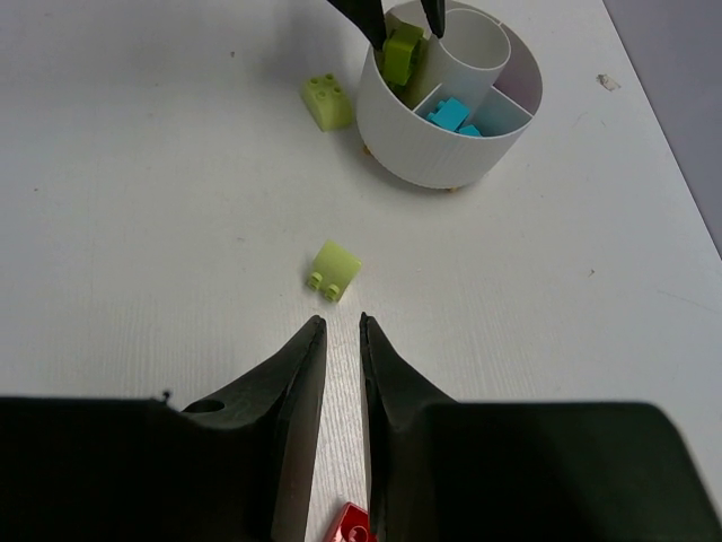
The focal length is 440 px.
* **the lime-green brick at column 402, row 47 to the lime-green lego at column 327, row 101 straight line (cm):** 10.0
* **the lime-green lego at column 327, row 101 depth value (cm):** 40.8
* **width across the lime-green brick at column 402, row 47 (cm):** 2.7
